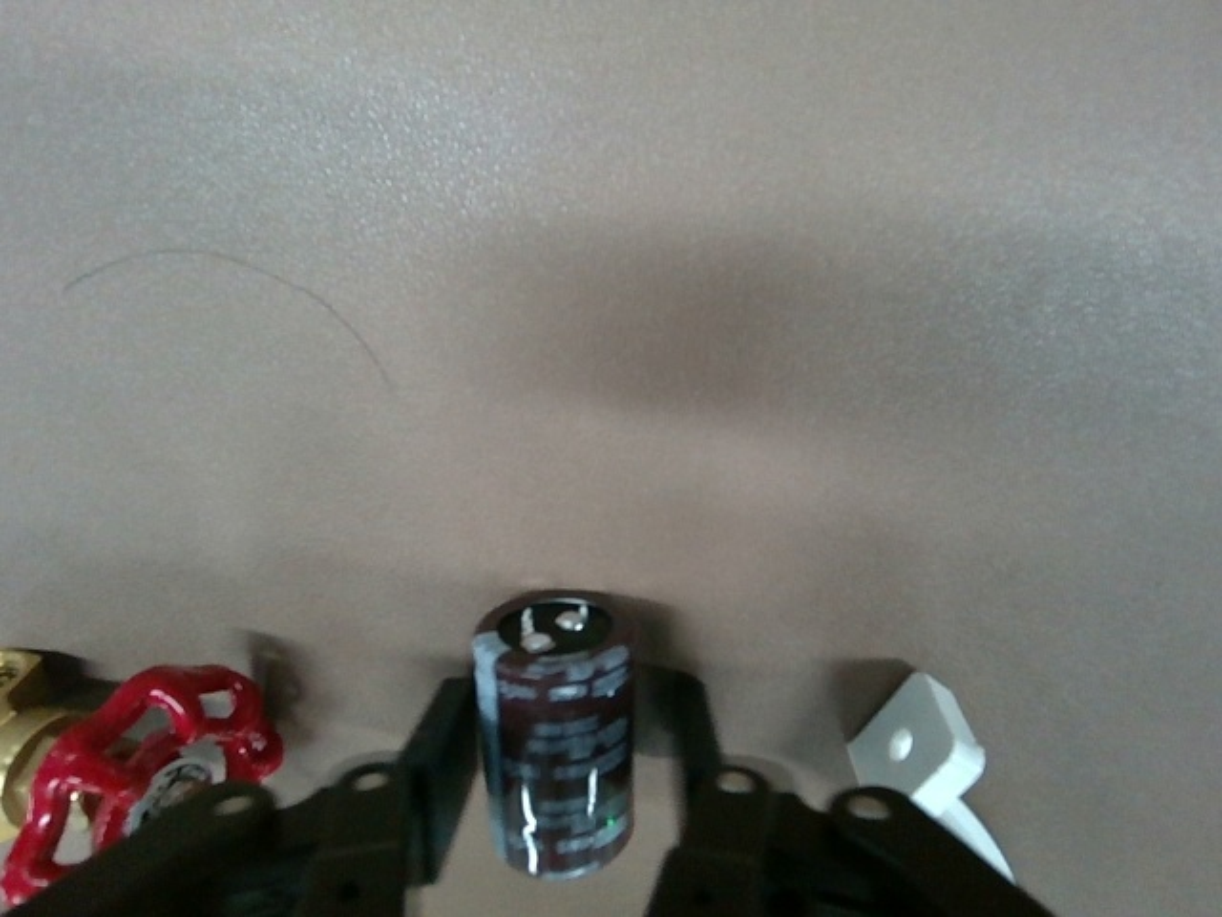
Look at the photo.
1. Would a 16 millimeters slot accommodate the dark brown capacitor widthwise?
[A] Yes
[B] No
[B] No
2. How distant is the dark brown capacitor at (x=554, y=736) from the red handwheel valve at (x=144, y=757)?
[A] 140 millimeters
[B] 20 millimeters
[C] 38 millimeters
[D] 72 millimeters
[D] 72 millimeters
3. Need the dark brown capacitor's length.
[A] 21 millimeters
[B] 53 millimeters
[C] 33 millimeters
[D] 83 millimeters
[B] 53 millimeters
